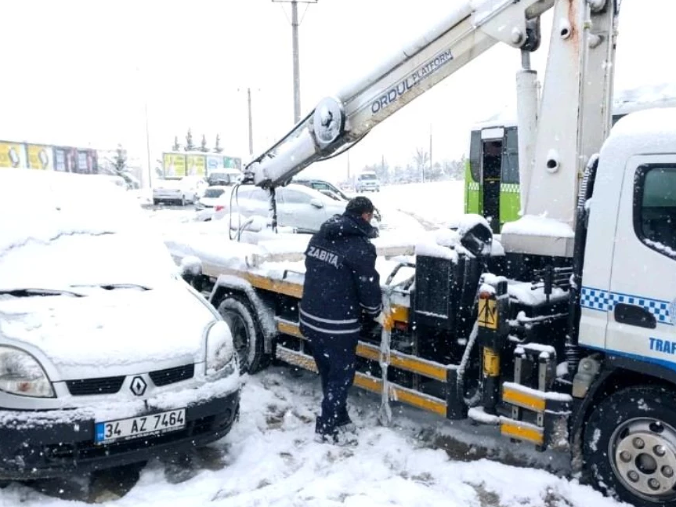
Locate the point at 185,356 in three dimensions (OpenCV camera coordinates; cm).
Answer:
(-96, 65, 431)

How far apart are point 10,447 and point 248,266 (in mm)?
2988

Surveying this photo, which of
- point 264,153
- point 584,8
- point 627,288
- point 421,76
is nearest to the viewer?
point 627,288

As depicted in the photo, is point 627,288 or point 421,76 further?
point 421,76

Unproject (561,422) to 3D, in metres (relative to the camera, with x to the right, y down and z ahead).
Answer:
(1.35, 1.02, 4.03)

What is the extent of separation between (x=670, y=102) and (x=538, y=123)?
7.19 m

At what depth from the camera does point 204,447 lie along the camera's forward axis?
4821 mm

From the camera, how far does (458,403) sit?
4616 millimetres

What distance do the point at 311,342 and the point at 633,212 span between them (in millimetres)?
2464

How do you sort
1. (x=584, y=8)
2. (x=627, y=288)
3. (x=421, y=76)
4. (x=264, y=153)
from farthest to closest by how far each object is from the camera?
(x=264, y=153), (x=421, y=76), (x=584, y=8), (x=627, y=288)

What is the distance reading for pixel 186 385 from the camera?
4300 mm

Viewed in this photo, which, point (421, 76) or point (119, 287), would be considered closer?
point (119, 287)

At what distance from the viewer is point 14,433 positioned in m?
3.80

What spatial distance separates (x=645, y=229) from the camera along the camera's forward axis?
366cm

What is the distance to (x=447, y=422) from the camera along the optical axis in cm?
531

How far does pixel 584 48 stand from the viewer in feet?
14.8

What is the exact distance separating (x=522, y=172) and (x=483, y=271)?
94cm

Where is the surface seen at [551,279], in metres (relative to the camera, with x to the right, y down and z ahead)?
(1.42, 0.17, 4.44)

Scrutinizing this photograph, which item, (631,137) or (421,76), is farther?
(421,76)

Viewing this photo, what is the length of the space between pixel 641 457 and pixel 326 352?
7.32ft

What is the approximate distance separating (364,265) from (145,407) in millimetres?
1736

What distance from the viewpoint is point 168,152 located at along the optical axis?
184 feet

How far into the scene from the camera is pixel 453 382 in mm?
4616
